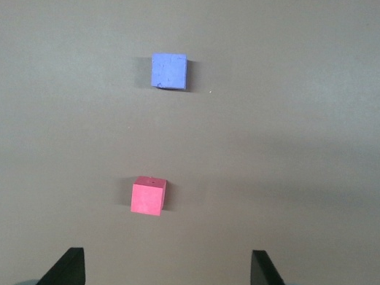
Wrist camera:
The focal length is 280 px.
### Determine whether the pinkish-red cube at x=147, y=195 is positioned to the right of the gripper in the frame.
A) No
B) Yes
A

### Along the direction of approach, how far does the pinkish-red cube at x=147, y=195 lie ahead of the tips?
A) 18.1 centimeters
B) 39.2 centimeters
B

